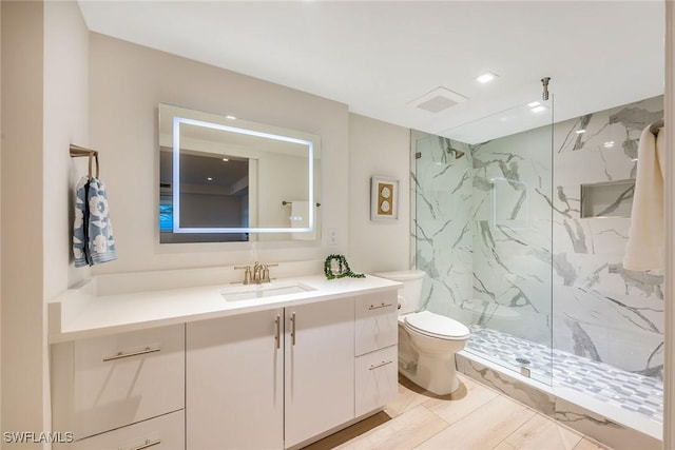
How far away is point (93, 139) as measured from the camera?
1411 millimetres

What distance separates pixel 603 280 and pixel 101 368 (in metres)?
3.47

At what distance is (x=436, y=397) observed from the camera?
2.00m

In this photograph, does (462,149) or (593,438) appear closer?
(593,438)

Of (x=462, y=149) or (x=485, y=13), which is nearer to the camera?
(x=485, y=13)

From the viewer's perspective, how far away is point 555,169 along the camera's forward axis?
262 centimetres

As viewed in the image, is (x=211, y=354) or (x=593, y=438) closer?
(x=211, y=354)

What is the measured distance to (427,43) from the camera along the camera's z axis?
4.87 feet

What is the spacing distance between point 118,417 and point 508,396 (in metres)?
2.39

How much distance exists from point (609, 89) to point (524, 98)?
0.52 metres

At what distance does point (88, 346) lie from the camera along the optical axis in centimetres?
102

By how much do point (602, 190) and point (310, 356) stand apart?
2850mm

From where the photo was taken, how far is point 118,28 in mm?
1397

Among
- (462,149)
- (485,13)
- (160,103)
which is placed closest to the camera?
(485,13)

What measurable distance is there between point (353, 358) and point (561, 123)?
2860 millimetres

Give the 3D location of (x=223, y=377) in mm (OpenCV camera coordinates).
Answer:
(-533, 712, 1256)

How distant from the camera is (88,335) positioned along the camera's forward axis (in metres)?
0.99

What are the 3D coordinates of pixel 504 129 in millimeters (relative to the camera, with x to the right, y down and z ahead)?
(1640, -942, 2646)

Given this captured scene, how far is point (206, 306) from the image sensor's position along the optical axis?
127cm

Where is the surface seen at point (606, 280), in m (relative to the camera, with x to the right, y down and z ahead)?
(2.31, 0.48, 2.32)

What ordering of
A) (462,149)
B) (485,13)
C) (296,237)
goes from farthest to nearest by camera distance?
1. (462,149)
2. (296,237)
3. (485,13)

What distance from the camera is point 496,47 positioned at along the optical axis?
1513 mm

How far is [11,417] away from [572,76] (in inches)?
128
